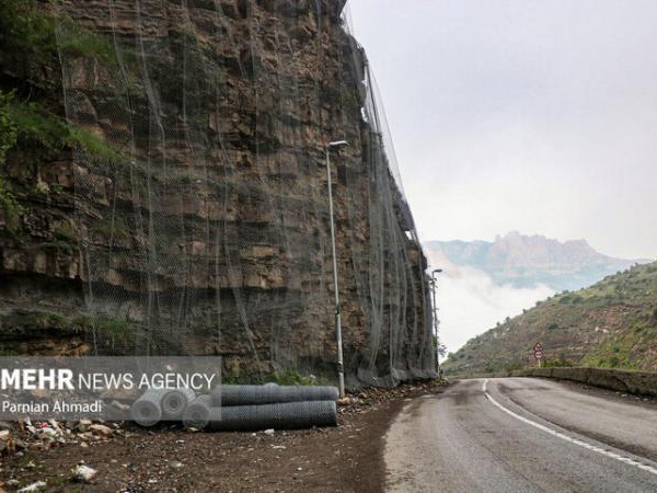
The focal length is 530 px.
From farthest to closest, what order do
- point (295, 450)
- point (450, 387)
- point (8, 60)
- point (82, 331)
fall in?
1. point (450, 387)
2. point (8, 60)
3. point (82, 331)
4. point (295, 450)

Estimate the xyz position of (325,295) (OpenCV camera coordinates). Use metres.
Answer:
(-0.10, 1.80, 19.44)

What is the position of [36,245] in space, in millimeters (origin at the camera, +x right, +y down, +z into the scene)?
(-6427, -12, 11627)

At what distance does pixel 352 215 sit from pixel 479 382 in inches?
558

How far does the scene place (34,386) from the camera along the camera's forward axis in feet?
31.7

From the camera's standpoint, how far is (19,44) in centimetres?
1324

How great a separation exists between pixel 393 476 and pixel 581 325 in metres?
66.4

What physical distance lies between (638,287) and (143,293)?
72.1 m

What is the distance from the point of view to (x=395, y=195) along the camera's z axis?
27.9 metres

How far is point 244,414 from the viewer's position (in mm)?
10816

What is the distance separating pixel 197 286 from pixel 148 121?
4.37 meters

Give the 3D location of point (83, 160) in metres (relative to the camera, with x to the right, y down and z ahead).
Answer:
(-5.39, -1.89, 11.62)

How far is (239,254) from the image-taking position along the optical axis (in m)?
14.8

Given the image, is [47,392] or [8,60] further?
[8,60]

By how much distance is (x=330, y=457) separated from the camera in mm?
8024

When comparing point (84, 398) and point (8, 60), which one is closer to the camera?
point (84, 398)

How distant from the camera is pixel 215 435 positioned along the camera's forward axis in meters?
10.2

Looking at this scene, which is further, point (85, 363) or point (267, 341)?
point (267, 341)

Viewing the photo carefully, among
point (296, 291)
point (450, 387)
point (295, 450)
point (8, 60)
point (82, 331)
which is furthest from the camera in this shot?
point (450, 387)

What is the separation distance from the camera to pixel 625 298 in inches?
2548

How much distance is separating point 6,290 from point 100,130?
404 cm

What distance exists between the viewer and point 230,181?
1517cm

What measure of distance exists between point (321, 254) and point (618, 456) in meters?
13.6
